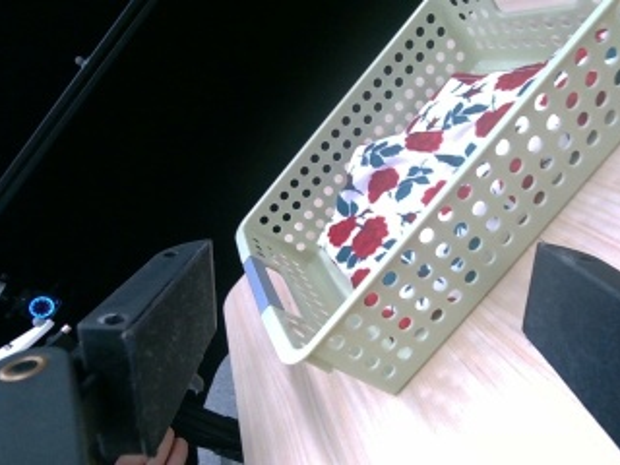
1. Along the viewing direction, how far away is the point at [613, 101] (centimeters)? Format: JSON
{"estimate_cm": 22.7}
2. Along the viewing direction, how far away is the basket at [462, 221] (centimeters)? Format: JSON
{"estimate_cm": 22.3}
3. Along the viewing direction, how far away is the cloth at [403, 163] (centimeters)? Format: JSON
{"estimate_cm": 33.5}
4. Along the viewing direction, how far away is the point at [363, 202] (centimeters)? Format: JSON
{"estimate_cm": 35.9}
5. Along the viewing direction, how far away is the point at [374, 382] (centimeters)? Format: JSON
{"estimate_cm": 25.3}
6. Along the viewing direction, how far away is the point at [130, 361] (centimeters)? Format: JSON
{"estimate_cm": 6.6}
